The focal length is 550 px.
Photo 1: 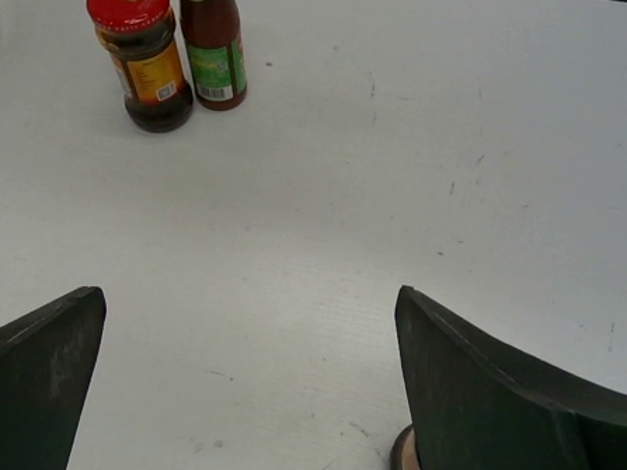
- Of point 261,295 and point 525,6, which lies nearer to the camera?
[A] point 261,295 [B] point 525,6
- [A]
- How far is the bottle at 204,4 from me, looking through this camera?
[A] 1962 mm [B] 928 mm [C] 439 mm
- [C]
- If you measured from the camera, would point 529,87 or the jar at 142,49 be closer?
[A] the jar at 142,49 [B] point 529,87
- [A]
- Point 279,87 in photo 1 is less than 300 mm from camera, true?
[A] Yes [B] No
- [B]
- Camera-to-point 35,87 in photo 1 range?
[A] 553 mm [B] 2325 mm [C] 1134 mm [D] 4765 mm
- [A]
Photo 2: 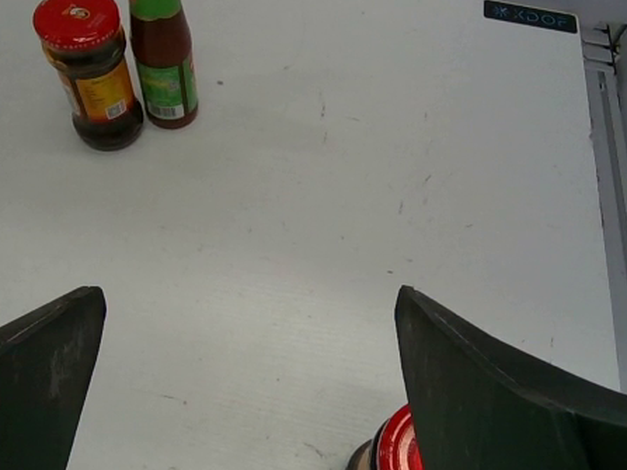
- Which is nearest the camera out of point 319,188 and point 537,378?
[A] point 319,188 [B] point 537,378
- [B]
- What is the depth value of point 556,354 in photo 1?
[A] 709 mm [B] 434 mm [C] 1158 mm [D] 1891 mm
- [B]
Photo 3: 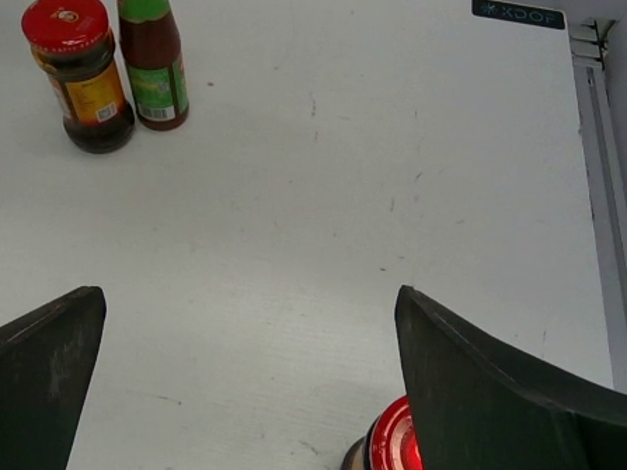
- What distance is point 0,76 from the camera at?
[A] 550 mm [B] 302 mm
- [A]
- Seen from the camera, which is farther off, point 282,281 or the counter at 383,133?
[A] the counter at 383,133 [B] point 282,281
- [A]
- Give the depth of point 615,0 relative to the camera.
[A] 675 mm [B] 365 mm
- [A]
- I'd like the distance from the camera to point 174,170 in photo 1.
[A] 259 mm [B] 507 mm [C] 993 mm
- [B]
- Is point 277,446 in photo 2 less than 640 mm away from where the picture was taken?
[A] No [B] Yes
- [B]
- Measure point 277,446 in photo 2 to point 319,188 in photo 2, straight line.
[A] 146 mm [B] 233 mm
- [B]
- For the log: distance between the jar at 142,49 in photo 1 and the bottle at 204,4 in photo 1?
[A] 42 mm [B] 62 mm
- [B]
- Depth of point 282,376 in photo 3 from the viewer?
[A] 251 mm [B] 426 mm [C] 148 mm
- [B]
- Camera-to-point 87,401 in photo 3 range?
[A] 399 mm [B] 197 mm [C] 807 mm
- [A]
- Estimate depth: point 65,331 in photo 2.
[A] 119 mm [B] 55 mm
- [A]
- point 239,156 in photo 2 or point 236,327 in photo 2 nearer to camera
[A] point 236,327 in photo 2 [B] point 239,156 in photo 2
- [A]
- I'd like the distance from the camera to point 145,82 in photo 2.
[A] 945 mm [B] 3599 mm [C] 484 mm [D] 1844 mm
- [C]
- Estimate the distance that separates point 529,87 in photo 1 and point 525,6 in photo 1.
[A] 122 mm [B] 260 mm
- [A]
